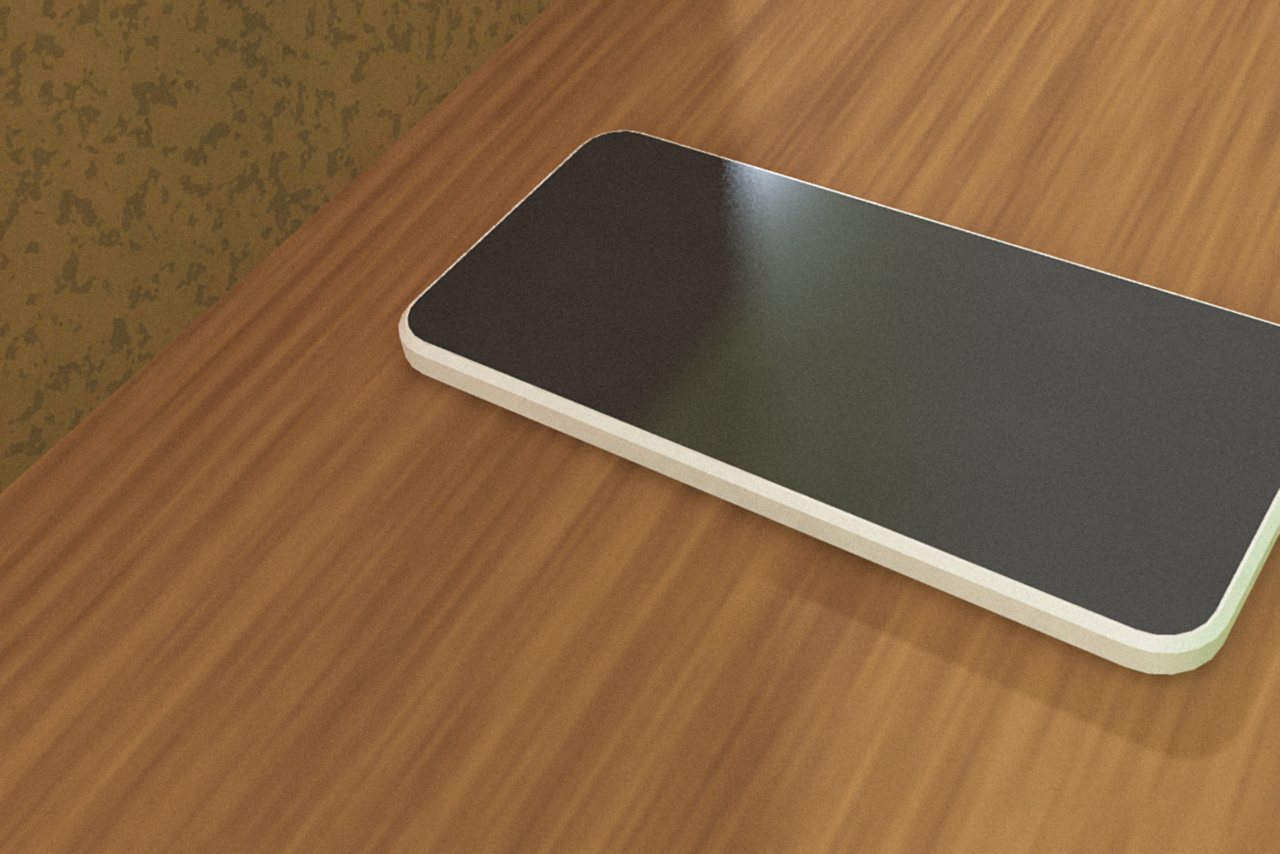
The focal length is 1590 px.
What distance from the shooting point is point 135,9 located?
0.27 m

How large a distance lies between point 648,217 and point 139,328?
0.10 metres

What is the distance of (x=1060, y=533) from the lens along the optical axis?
23.9cm

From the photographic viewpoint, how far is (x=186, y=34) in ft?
0.94

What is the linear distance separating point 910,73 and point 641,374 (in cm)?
11.2

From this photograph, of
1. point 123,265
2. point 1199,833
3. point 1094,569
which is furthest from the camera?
point 123,265

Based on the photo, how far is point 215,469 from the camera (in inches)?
11.02

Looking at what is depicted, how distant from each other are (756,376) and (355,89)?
0.12 meters

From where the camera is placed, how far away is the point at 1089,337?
0.27 metres

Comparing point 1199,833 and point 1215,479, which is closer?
point 1199,833

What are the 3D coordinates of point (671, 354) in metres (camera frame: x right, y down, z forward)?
(0.005, -0.013, 0.276)

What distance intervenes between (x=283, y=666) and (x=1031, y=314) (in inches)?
5.40

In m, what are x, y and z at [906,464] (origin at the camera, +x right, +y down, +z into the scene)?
(0.042, 0.006, 0.252)

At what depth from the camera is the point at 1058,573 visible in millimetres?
233

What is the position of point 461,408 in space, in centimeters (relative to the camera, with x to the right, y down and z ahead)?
(-3.2, -0.3, 28.4)

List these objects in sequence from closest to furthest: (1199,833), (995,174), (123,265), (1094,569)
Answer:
1. (1199,833)
2. (1094,569)
3. (123,265)
4. (995,174)

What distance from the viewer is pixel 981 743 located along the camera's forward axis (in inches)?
8.83

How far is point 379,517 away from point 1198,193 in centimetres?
16.5

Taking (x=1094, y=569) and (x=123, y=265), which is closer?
(x=1094, y=569)

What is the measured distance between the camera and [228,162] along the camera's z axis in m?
0.30

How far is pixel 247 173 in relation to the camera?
309 mm

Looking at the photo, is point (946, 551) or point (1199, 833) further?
point (946, 551)

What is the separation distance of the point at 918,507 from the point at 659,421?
0.05 metres
